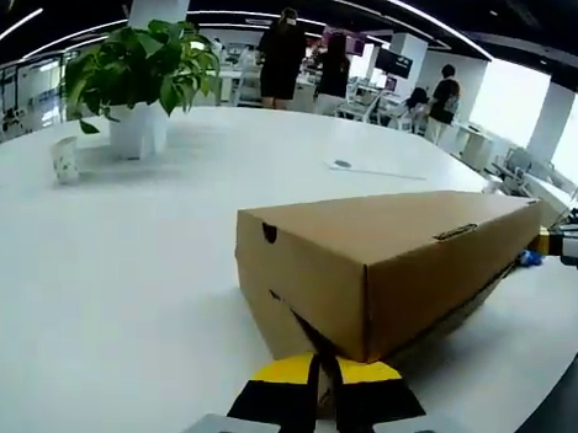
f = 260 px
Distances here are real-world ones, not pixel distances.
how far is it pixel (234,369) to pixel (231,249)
0.151m

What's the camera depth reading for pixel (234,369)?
0.184m

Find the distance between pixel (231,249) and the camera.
0.307m

